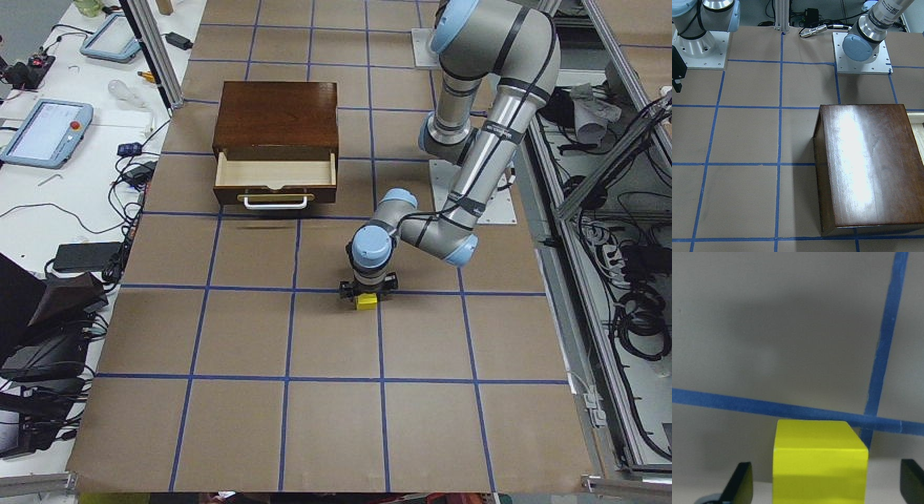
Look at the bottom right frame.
Aligning with the block located at 819,461. Lateral correction? Vertical correction?
Just 0.5 cm to the left and 2.0 cm up.

Along the viewing direction, how far away is the block located at 819,461?
12.2 cm or so.

